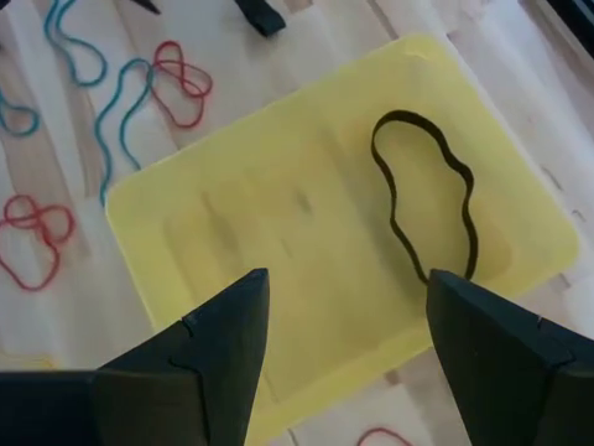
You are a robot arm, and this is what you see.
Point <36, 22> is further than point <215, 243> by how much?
7 centimeters
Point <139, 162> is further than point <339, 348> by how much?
5 centimeters
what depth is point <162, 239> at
33 centimeters
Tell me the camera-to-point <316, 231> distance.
32 centimeters
